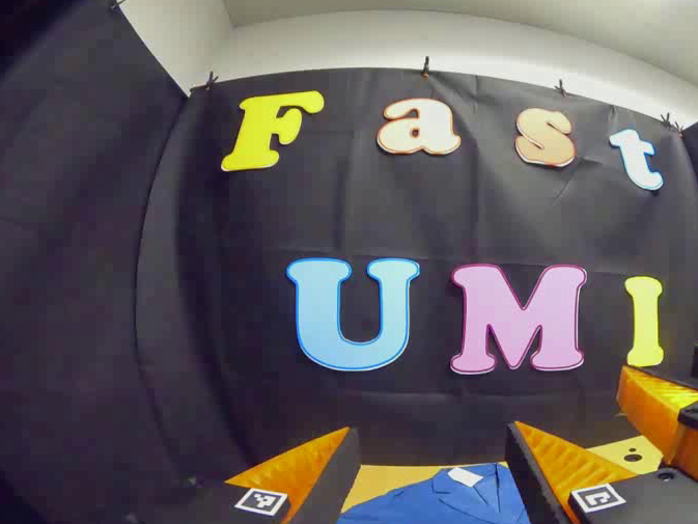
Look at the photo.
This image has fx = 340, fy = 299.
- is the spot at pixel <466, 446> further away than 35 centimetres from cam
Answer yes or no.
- Yes.
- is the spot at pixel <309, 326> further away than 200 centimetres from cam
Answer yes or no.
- No.
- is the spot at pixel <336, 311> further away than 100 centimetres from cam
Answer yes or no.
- No.
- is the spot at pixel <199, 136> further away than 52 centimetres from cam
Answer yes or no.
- Yes.
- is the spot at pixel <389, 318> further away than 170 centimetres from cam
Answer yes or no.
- No.
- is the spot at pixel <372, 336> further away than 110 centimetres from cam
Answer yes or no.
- No.
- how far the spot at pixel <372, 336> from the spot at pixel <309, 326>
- 16.2 centimetres.
